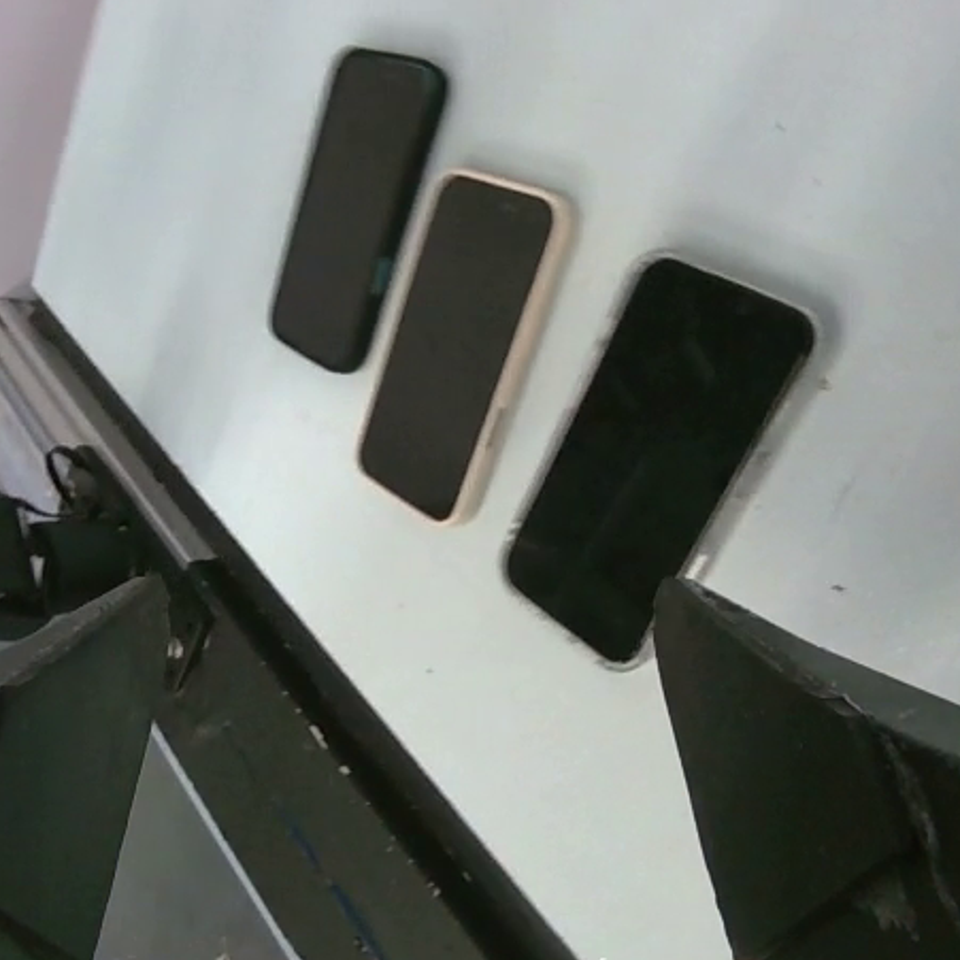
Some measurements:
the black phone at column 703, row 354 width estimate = 6.6 centimetres.
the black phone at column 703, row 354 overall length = 14.7 centimetres.
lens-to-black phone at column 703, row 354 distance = 29.6 centimetres.
